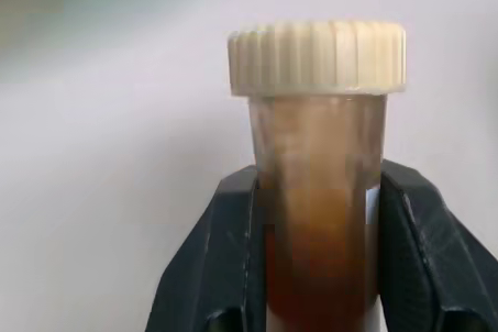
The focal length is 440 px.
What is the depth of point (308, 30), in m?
0.070
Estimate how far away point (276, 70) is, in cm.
7.3
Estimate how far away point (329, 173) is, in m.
0.074
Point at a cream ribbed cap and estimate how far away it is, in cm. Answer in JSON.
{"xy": [316, 58], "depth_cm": 7.1}
